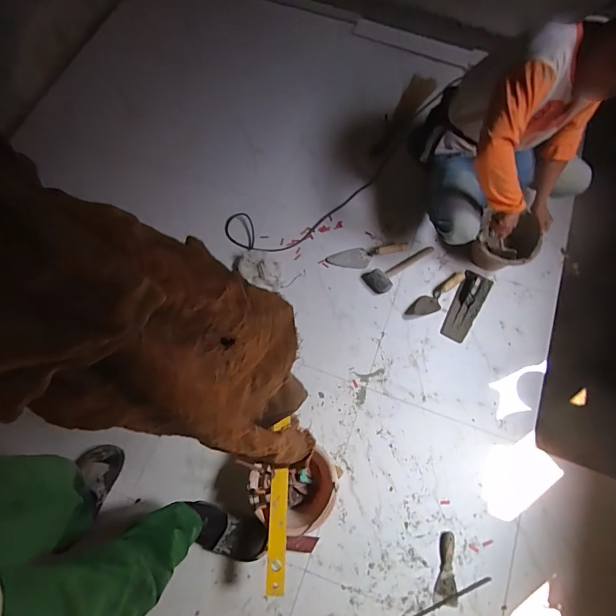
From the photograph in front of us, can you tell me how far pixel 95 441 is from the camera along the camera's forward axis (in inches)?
50.26

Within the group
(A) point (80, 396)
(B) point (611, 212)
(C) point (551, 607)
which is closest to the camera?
(A) point (80, 396)

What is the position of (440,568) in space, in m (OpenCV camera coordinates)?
(0.422, 0.824, 1.183)

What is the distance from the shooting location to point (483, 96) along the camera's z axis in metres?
1.291

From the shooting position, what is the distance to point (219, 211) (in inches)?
75.91

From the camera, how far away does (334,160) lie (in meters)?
1.980

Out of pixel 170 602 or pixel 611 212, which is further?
pixel 611 212

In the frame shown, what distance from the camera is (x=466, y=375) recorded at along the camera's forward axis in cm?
142.9

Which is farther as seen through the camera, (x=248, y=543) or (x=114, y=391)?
(x=248, y=543)

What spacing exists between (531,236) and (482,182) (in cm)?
48.1

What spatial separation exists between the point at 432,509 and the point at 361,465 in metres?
0.266

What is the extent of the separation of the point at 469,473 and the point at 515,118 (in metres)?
1.102

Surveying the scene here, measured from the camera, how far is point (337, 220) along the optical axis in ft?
5.430

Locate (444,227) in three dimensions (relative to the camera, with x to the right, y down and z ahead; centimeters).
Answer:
(46.7, -27.4, 132.8)

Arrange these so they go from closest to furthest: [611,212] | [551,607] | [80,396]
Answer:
[80,396] < [551,607] < [611,212]

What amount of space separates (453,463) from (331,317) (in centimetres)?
66.7

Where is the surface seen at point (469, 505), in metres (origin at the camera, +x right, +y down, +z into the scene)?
(0.537, 0.656, 1.245)

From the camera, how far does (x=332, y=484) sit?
1.127m

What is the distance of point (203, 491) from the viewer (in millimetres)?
1282

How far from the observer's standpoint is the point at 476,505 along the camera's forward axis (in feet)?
4.072

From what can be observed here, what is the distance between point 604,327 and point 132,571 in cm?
226.1

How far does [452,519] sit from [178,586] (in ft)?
2.911

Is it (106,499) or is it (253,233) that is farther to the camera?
(253,233)
